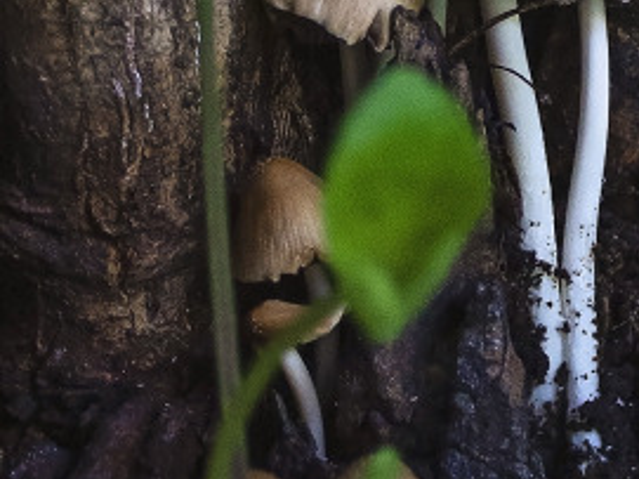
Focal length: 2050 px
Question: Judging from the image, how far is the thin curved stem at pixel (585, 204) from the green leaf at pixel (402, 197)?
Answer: From the thin curved stem at pixel (585, 204) to the green leaf at pixel (402, 197) it is 0.119 m.

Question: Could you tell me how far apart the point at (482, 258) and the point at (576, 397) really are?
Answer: The distance separating the point at (482, 258) and the point at (576, 397) is roughly 0.025 m.

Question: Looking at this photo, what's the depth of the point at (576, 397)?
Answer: Along the camera's viewing axis, the point at (576, 397) is 0.307 m out.

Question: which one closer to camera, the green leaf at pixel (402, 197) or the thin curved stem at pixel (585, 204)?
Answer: Weighing the green leaf at pixel (402, 197) against the thin curved stem at pixel (585, 204) for camera distance, the nearer is the green leaf.

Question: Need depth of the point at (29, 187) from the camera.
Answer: Measured from the camera, the point at (29, 187) is 0.285 m away.

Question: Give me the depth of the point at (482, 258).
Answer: The distance between the lens and the point at (482, 258) is 0.304 m.

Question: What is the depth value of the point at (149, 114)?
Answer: In this image, the depth of the point at (149, 114) is roughly 0.284 m.

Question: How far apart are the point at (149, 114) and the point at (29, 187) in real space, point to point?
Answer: Going straight from the point at (149, 114) to the point at (29, 187) covers 0.020 m.

